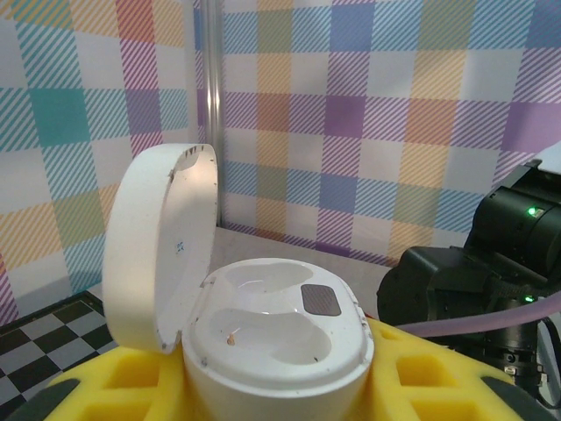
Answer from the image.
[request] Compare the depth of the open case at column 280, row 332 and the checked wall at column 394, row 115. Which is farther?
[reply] The checked wall.
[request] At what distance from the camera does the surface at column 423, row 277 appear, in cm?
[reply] Approximately 23.6 centimeters.
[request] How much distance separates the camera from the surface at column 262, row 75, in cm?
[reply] Approximately 81.7 centimeters.
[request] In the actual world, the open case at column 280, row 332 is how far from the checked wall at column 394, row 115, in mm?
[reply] Approximately 727 millimeters.
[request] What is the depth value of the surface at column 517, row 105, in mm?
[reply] Approximately 616 millimeters.
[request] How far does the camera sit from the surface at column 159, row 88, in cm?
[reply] Approximately 73.4 centimeters.
